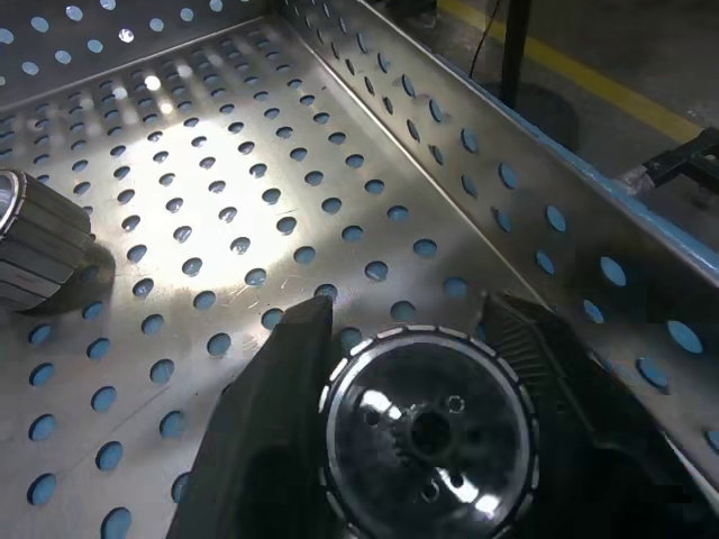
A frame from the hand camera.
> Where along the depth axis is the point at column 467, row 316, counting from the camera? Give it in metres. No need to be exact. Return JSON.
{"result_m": 0.10}
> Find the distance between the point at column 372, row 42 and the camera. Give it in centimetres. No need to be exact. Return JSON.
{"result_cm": 15}
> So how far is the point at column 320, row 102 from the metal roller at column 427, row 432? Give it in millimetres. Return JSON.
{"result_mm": 132}
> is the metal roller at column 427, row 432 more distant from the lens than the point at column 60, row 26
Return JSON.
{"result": false}
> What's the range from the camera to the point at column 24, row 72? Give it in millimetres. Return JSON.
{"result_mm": 194}
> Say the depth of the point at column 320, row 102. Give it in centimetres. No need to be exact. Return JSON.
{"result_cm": 17}
